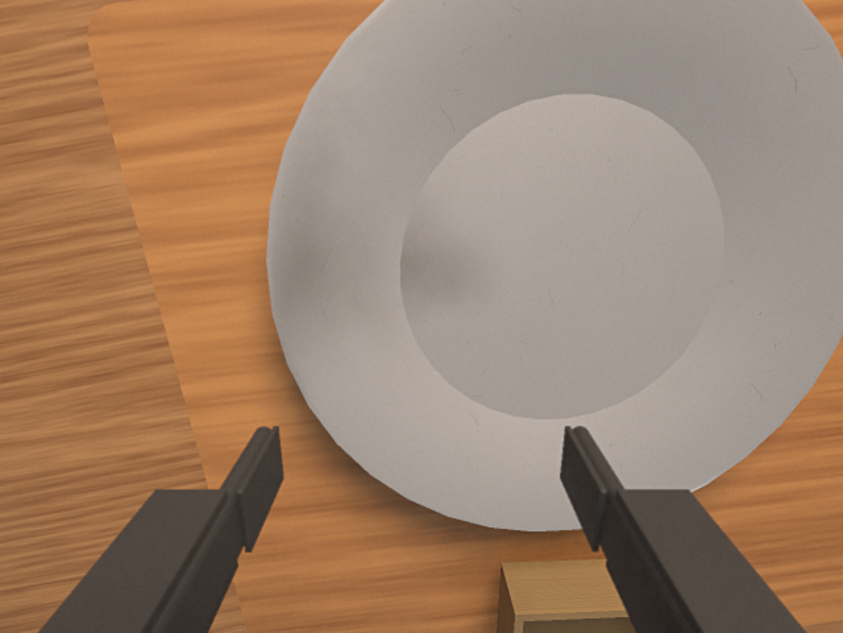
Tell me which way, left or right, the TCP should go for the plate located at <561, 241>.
Right.
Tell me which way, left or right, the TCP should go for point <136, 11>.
Left.
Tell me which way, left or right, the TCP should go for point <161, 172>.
Left.
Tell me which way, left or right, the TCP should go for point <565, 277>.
Right.
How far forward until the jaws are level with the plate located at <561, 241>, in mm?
104 millimeters.
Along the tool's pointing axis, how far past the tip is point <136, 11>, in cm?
10 centimeters.
